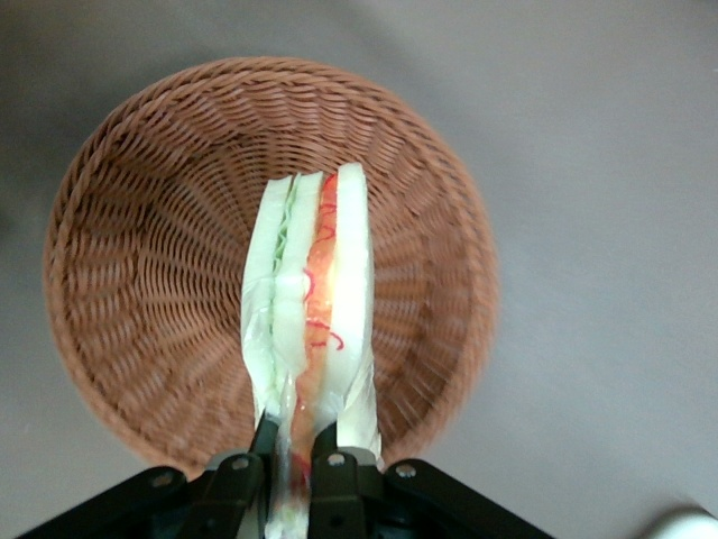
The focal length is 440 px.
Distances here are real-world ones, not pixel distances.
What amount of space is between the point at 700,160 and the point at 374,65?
250mm

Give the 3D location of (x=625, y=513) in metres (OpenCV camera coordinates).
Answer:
(0.225, 0.204, 0.370)

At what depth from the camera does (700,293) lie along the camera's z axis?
1.107 ft

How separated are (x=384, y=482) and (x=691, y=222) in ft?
1.114

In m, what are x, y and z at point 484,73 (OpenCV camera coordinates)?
(0.087, -0.144, 0.310)

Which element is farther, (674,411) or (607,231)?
(674,411)

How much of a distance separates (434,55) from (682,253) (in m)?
0.240

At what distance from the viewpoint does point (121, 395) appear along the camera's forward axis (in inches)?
11.99

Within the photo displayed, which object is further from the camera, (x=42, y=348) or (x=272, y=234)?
(x=42, y=348)

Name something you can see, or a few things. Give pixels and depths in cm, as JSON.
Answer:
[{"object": "basket", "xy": [147, 282], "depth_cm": 32.0}, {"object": "wrapped sandwich", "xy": [309, 304], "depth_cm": 14.8}]

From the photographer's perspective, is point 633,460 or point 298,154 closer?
point 298,154

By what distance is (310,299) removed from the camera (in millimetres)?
149

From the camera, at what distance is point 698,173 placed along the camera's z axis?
0.321 metres

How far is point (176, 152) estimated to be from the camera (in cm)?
29.8

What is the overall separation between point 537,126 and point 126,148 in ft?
0.927

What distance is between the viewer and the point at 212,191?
31.2 cm

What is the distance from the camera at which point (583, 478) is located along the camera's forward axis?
14.37 inches

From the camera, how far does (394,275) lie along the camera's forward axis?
320mm
